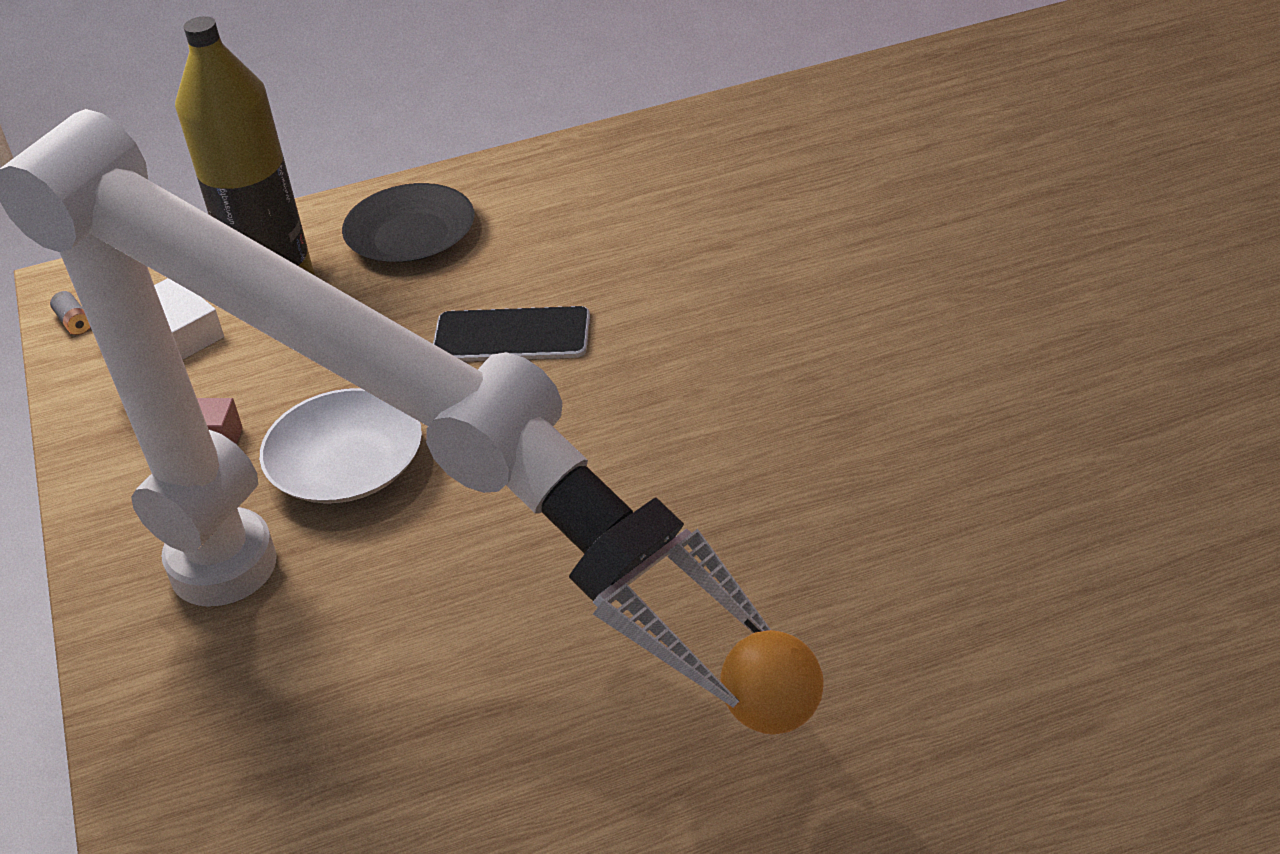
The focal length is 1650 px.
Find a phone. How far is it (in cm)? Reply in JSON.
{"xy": [514, 332], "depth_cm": 166.3}
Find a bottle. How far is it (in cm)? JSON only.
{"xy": [237, 146], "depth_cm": 160.1}
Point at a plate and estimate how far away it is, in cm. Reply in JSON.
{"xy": [408, 222], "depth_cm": 182.6}
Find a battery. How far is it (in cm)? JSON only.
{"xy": [70, 312], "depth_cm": 171.7}
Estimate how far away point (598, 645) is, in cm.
136.6
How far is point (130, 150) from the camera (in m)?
1.188
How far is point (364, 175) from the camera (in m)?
3.101
